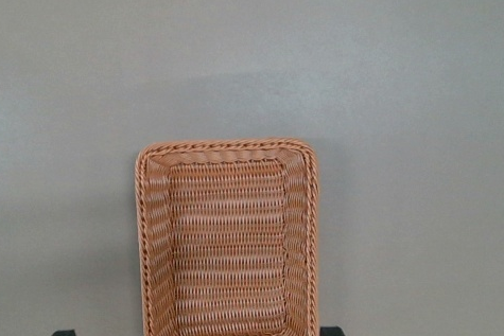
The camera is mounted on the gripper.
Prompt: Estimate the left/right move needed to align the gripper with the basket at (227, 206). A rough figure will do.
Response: Right by 17 mm

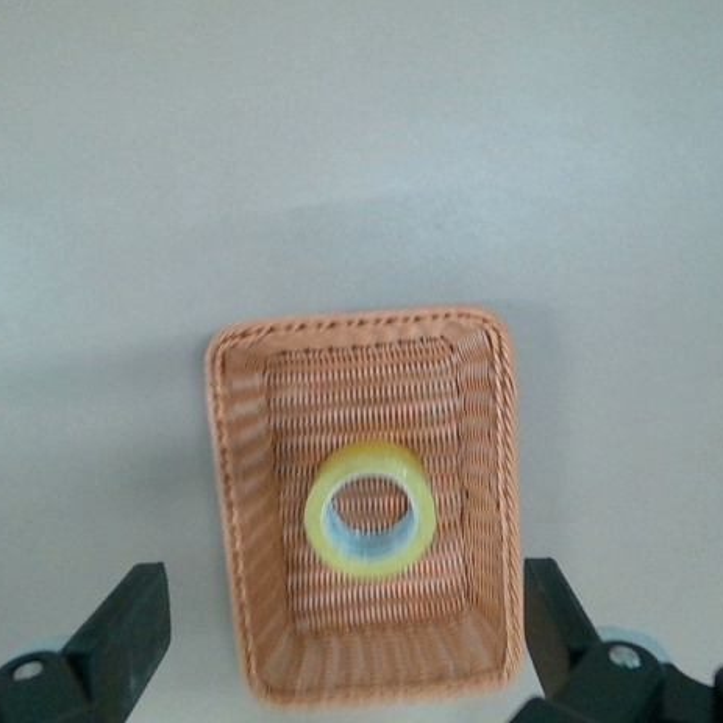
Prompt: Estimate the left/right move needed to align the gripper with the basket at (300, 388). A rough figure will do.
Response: Left by 62 mm

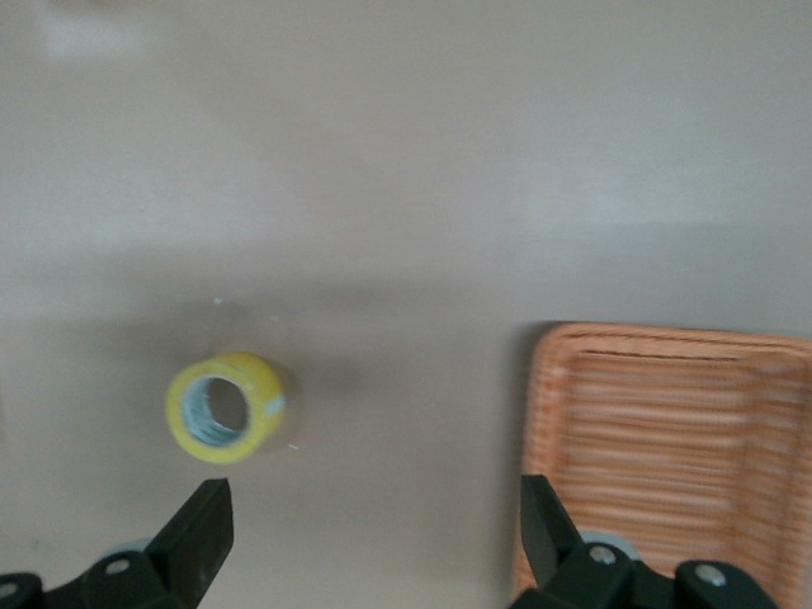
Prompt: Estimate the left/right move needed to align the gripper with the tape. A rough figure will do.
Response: Left by 204 mm

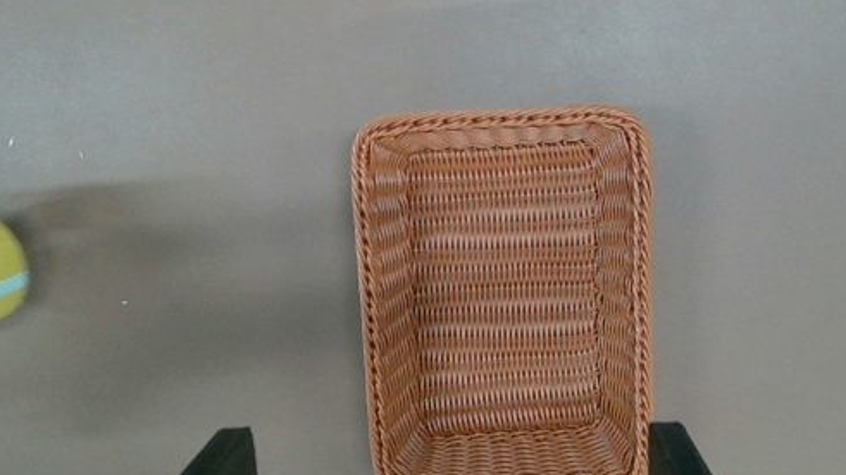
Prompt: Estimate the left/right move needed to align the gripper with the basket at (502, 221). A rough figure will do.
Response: Right by 20 mm

